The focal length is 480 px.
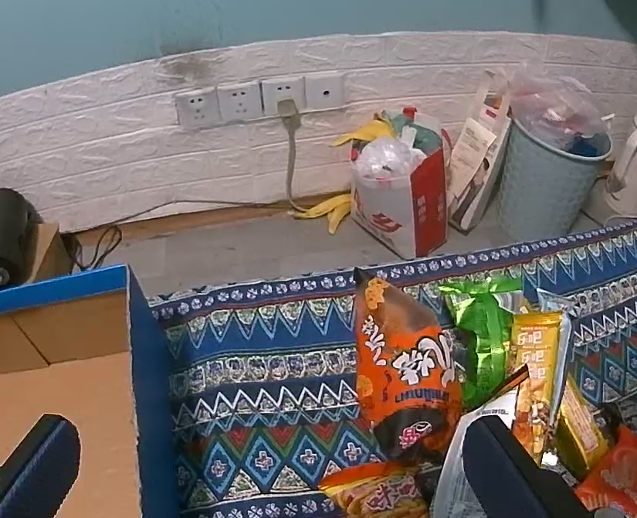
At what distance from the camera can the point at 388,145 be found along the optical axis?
840mm

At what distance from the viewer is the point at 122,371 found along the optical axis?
40.0 cm

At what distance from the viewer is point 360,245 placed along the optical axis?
103.0 centimetres

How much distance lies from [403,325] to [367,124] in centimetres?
70.7

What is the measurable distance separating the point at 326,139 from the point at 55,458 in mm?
952

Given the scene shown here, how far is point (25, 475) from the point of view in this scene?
0.240 ft

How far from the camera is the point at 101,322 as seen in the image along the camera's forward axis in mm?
376

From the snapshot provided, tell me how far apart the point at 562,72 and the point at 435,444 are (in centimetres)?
98.5

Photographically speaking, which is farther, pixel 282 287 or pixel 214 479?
pixel 282 287

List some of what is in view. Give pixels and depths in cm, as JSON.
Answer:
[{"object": "empty blue cardboard box", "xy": [94, 508], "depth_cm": 31.4}, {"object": "green packet", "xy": [485, 333], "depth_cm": 37.2}, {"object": "pale blue bin", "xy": [550, 178], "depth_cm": 88.0}, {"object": "white kettle", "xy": [635, 163], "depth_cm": 99.2}, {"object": "orange chip bag", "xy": [404, 372], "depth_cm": 32.9}, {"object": "blue patterned cloth", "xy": [265, 457], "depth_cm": 33.8}]

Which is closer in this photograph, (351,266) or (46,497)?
(46,497)

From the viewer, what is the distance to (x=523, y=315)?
0.377 m

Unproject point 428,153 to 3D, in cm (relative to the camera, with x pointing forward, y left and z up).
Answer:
(83.5, -20.3, 19.1)

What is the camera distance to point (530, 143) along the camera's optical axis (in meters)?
0.858

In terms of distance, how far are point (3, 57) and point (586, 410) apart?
102.2cm

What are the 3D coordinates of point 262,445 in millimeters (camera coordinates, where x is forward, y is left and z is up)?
(344, 42, -143)

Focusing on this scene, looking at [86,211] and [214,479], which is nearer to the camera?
[214,479]

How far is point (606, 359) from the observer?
421 mm
